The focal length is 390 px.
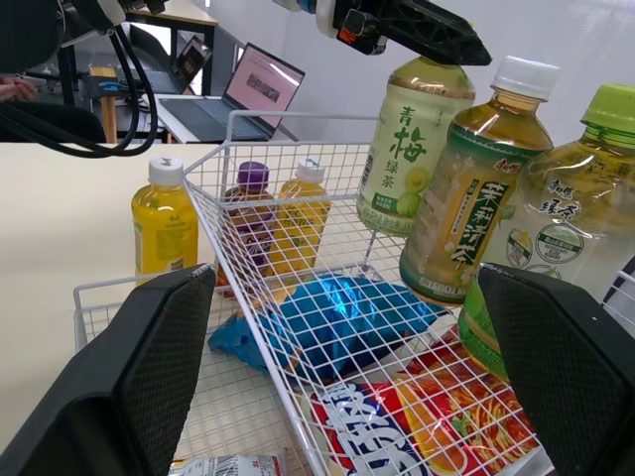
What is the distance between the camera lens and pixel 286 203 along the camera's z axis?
332mm

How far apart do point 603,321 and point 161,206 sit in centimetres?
33.1

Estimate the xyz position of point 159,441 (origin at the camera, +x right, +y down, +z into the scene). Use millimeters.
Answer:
(-28, 35, 68)

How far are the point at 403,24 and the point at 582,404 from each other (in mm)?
227

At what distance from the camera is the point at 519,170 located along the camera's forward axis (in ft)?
0.65

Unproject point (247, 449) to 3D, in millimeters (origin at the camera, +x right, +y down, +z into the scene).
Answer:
(-54, 157, 288)

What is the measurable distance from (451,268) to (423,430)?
99 millimetres

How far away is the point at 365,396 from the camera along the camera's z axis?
10.06 inches

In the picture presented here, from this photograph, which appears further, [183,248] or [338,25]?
[183,248]

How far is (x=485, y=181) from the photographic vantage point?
0.20 meters

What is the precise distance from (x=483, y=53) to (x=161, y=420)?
254 millimetres

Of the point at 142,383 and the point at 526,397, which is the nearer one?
the point at 142,383

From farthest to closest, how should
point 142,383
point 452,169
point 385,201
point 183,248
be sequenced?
point 183,248
point 385,201
point 452,169
point 142,383

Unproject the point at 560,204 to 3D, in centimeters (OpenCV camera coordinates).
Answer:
(10.4, -1.5, 16.7)

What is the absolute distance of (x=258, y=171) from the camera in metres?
0.31

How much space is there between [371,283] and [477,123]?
16.0 cm

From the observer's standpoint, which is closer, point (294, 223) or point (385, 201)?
point (385, 201)

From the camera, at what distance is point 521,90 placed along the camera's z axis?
195 mm

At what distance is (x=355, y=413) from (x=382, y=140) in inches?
7.11

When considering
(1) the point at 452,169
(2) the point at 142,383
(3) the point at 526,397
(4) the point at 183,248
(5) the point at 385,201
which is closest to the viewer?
(2) the point at 142,383

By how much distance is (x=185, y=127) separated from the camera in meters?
1.08

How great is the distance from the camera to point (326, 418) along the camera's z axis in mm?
250

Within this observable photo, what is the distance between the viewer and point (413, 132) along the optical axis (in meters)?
0.25
